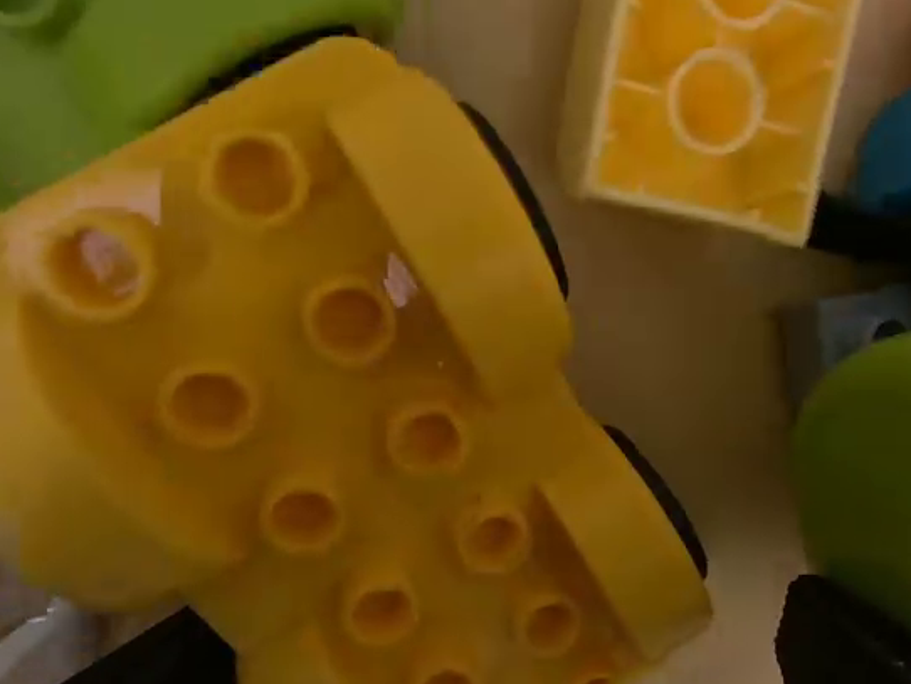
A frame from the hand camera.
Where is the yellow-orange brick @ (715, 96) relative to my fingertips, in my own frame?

Right 2.7 centimeters / up 6.8 centimeters / forward 2.8 centimeters

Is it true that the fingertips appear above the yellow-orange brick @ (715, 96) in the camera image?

No

